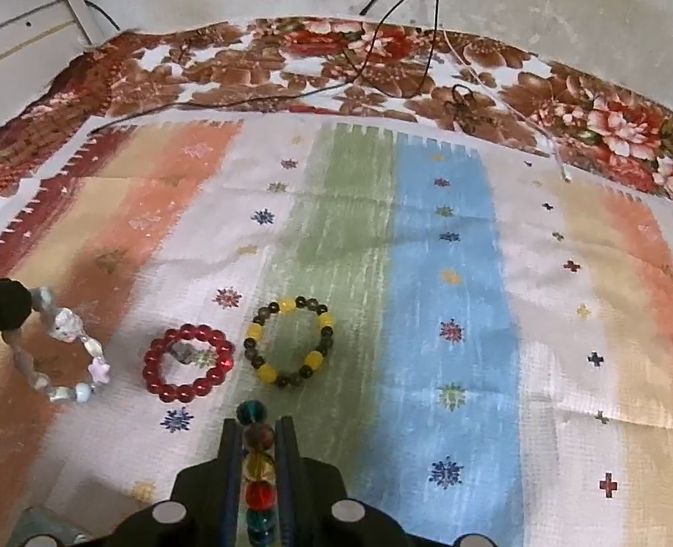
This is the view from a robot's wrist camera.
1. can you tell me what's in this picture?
a black gripper is holding a multicolored beaded bracelet over a striped cloth where other beaded bracelets are lying, with a floral fabric behind.
2. Looking at this photo, what's the depth of pixel column 160, row 340? A rough figure will do. Say it as you would aloud.
Three hundred five millimetres
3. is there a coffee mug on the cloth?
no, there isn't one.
4. Find the distance between the striped cloth at column 564, row 334 and the floral cloth at column 328, row 71. A rough figure will do. Say it as you would aloud.
Six hundred nineteen millimetres
5. Quick one: depth of the floral cloth at column 328, row 71? A rough figure will do. Say it as you would aloud.
Seven hundred twenty-six millimetres
6. How far is the striped cloth at column 564, row 334 from me, looking through this camera? A rough figure will do. Say it as you would aloud.
Three hundred thirty-four millimetres
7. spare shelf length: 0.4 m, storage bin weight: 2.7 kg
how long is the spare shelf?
0.4 m
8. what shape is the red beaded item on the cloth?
it's a round ring.
